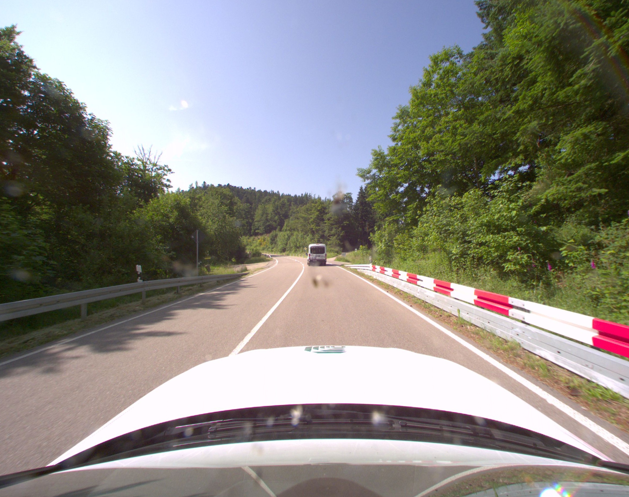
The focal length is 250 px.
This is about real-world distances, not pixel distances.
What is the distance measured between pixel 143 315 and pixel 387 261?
15.2 meters

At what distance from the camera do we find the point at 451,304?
229 inches

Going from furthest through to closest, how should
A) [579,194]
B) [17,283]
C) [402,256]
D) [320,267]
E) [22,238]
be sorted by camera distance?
[320,267] → [402,256] → [22,238] → [17,283] → [579,194]

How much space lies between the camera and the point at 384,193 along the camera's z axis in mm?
17766

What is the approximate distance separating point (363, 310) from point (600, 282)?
4506mm

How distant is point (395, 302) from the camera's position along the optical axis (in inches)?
289

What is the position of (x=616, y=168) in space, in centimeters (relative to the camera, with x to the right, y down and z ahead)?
(883, -230, 712)

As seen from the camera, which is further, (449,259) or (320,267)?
(320,267)

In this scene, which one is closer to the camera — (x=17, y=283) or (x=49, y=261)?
(x=17, y=283)

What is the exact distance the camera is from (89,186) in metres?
15.5

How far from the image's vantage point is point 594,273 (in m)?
5.13

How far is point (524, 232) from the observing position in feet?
23.3

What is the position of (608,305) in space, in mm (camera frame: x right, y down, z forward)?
(5099, 970, 4208)

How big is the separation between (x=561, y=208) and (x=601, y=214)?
1.33 m

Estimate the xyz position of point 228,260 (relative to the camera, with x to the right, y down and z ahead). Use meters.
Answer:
(-21.70, 2.91, 64.20)

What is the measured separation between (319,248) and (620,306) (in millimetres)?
23441

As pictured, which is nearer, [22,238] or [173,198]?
[22,238]

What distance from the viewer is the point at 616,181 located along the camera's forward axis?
6.43 meters

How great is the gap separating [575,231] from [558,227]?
1247 mm

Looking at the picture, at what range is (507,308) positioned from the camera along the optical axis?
4.03m

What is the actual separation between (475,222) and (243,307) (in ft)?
27.7

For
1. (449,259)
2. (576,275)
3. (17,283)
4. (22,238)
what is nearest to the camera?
(576,275)

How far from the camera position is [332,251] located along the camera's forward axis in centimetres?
7718
